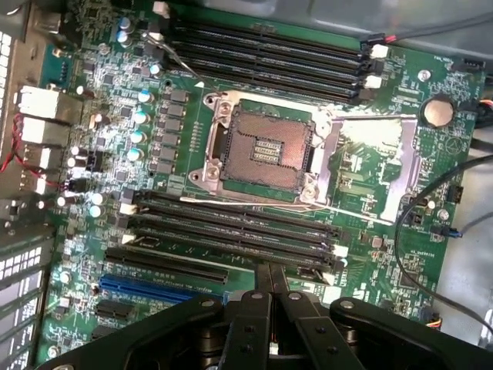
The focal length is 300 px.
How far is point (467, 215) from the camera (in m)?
0.222
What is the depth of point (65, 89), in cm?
21.7
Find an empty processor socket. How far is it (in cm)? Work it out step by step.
Location: (266, 150)
Endpoints: (227, 142), (307, 157)
Size in pixels = √((307 - 227)² + (157 - 142)²) = 81 px
True size ≈ 5.8 cm
Depth = focal length · true size / size in pixels = 300 · 5.8 / 81 = 21.5 cm
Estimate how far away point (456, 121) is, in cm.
21.5
